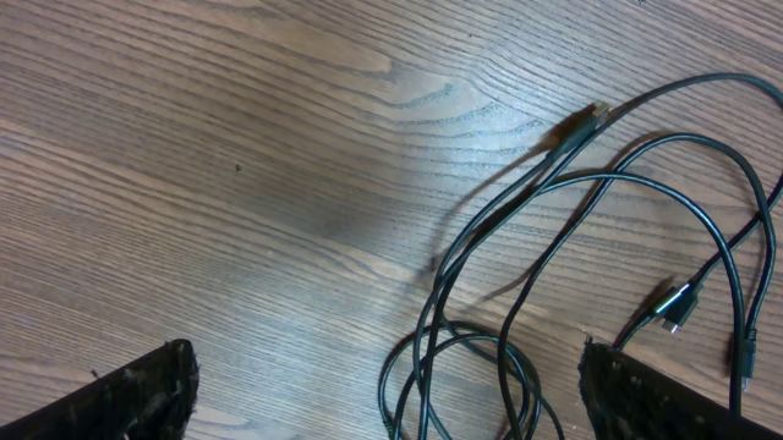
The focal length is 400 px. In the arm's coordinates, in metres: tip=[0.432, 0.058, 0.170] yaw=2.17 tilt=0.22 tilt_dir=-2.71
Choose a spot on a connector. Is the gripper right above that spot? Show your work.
Connector: at (749, 347)
Spot straight below the gripper: (381, 209)
Error right in the image ≈ 0.279 m
Error up in the image ≈ -0.104 m
Image right, in the arm's axes = (cos(yaw), sin(yaw)) = (cos(2.17), sin(2.17)) = (-0.564, 0.826)
Image up, in the arm's axes = (-sin(yaw), cos(yaw)) = (-0.826, -0.564)
Move = error right * image right + error up * image up = 0.279 * (-0.564, 0.826) + (-0.104) * (-0.826, -0.564) = (-0.071, 0.289) m
Target = tip + move = (0.432, 0.058) + (-0.071, 0.289) = (0.361, 0.347) m
Distance to move = sqrt((-0.071)^2 + 0.289^2) = 0.298 m
Lined up (within 0.02 m)? 0.298 >= 0.02, so no
